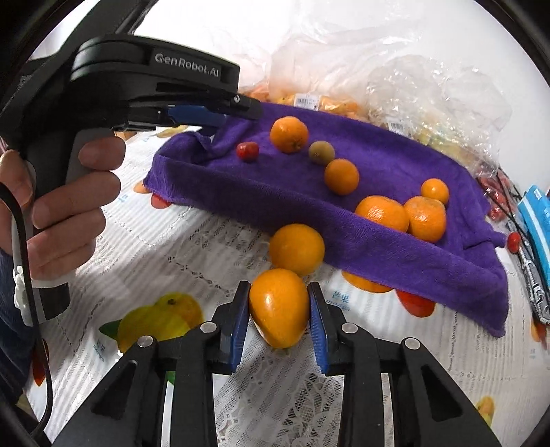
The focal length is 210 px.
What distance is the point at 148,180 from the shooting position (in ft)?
0.67

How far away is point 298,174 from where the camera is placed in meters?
0.21

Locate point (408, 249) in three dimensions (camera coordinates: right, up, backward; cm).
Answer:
(7.9, -0.9, -11.3)

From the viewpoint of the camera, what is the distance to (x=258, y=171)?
0.689 ft

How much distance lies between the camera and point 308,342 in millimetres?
110

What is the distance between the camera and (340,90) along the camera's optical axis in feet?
0.91

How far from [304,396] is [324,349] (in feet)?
0.16

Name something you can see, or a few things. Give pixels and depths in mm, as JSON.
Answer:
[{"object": "small red fruit", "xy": [248, 150], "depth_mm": 209}, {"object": "purple towel", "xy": [395, 165], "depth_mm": 235}, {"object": "greenish-brown fruit", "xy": [321, 153], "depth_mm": 207}, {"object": "orange mango-shaped fruit", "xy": [279, 308], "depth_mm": 95}, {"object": "round orange", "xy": [296, 249], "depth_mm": 122}]

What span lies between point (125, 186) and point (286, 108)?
250mm

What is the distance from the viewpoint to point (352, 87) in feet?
0.87

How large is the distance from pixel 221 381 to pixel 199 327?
0.149 feet

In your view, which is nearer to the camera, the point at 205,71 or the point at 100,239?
the point at 205,71

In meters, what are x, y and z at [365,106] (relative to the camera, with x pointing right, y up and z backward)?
(0.131, 0.196, -0.262)

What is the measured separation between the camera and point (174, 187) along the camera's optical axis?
0.562 feet

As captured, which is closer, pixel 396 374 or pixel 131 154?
pixel 396 374

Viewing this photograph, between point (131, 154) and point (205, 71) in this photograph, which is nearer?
point (205, 71)

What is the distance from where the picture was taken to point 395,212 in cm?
12.9

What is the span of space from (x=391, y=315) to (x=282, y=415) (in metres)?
0.09
